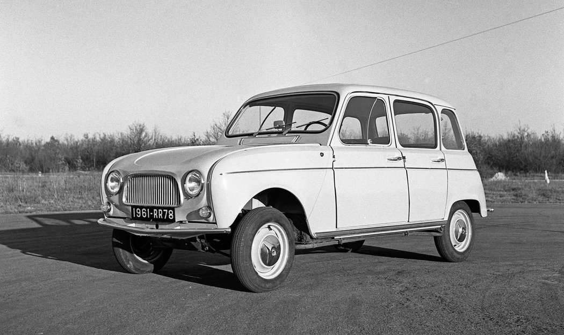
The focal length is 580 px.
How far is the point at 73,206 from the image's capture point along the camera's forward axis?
1850 cm

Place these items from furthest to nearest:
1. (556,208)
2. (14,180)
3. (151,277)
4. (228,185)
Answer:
(14,180), (556,208), (151,277), (228,185)

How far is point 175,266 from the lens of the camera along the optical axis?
715 centimetres

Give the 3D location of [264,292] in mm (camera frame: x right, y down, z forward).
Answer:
(-163, 1168, 5387)

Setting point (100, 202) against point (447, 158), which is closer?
point (447, 158)

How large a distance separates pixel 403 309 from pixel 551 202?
20294 millimetres

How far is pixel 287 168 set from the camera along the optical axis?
5.59m

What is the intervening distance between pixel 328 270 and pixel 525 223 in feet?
26.8

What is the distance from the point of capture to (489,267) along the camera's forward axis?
6934 millimetres

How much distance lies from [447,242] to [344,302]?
293 cm

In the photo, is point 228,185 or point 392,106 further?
point 392,106

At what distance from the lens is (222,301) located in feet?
16.6

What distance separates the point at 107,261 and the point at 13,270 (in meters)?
1.13

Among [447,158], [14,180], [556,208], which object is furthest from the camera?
[14,180]

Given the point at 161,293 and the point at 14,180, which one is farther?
the point at 14,180

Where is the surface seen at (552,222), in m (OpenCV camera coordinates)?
(6.21, 1.27, 13.23)

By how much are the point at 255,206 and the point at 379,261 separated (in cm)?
242

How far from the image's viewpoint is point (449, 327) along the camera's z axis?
4277 millimetres

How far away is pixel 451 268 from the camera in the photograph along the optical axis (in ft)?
22.6

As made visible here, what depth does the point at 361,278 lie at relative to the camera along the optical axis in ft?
20.1

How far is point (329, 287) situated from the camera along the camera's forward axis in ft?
18.6

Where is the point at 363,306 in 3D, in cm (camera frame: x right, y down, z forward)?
(68, 117, 485)

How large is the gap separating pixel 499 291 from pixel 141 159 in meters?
3.74
